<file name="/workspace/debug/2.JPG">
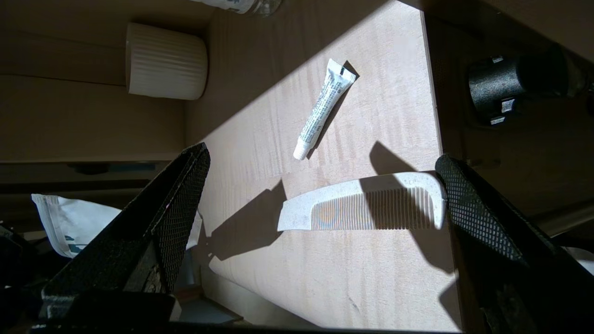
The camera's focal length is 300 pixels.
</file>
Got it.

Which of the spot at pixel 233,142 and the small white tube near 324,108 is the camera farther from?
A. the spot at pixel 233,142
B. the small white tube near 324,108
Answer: A. the spot at pixel 233,142
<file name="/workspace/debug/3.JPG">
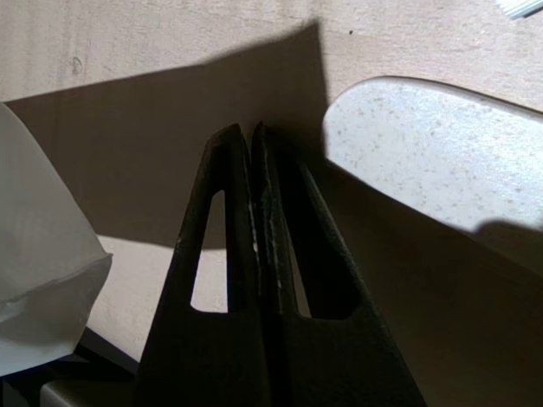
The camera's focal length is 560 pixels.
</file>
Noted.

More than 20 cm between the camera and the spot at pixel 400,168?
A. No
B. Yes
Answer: A. No
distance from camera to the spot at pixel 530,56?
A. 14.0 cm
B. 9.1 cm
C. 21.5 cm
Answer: B. 9.1 cm
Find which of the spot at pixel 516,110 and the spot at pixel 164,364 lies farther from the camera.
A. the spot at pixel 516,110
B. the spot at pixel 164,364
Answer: A. the spot at pixel 516,110
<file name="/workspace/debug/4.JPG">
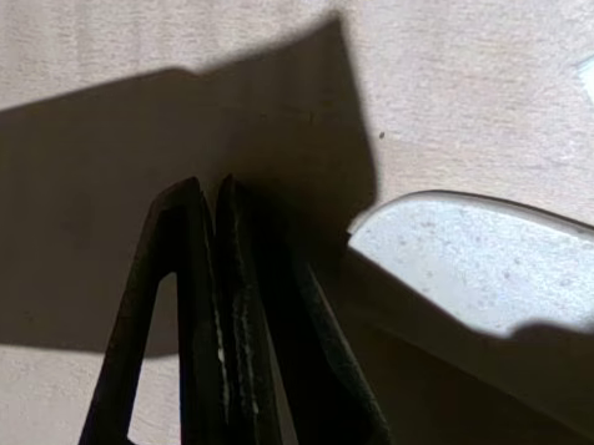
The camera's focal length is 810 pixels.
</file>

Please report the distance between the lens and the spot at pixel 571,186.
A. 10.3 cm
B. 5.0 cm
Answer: A. 10.3 cm
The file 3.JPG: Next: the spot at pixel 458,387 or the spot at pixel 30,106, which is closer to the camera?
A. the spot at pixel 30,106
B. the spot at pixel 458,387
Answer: B. the spot at pixel 458,387
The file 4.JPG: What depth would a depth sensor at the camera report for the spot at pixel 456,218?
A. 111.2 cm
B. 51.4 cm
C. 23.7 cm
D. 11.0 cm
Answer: D. 11.0 cm
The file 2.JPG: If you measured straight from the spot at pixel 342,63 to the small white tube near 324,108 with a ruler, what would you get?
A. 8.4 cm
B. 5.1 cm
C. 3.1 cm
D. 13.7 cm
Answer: C. 3.1 cm
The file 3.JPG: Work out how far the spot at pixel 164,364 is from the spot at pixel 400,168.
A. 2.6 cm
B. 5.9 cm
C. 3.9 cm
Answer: B. 5.9 cm
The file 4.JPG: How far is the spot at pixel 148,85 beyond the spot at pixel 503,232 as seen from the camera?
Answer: 2.2 cm
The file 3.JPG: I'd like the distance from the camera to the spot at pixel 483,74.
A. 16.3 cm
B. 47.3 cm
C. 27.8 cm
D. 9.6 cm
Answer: D. 9.6 cm
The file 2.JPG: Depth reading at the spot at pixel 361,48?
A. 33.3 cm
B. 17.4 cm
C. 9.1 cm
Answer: B. 17.4 cm
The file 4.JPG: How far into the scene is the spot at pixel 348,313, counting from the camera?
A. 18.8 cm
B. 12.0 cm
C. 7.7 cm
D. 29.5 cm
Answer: B. 12.0 cm
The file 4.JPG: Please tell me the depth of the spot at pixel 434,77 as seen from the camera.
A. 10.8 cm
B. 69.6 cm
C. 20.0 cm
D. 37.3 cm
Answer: A. 10.8 cm
